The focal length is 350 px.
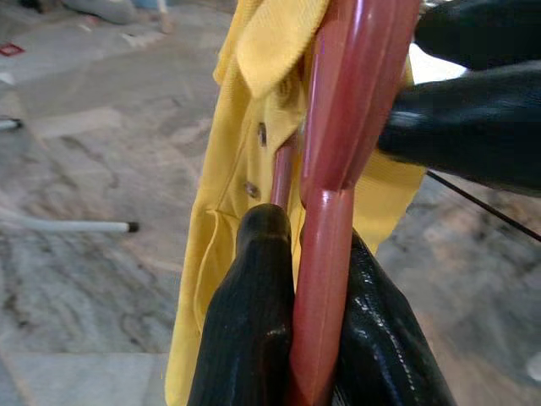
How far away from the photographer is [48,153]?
0.989m

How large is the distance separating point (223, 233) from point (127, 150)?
3.279 ft

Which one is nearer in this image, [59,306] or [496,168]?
[496,168]

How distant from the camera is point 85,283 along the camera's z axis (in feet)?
2.573

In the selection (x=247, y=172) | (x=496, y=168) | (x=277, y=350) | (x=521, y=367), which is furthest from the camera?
(x=521, y=367)

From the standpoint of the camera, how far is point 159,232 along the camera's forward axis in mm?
897

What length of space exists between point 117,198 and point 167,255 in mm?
230

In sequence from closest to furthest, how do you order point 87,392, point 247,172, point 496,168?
point 496,168
point 247,172
point 87,392

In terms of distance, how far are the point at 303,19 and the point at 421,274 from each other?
1.026m

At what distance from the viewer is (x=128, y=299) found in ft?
2.557

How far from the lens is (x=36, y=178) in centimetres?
92.8

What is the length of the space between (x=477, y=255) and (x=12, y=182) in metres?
1.367

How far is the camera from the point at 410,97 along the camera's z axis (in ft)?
0.264

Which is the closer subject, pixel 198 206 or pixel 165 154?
pixel 198 206

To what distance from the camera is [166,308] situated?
78.2cm

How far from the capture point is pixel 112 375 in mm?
673

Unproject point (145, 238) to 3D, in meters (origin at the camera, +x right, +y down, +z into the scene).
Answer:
(-0.330, 0.093, 0.878)

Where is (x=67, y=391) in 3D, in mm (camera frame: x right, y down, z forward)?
(-389, 354, 641)

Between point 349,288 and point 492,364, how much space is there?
3.383ft

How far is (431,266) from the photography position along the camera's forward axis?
39.48 inches

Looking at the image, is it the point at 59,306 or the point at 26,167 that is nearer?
the point at 59,306

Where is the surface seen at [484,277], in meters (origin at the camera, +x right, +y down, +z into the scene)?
(0.630, 0.223, 1.021)

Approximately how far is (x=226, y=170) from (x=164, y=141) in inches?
40.27
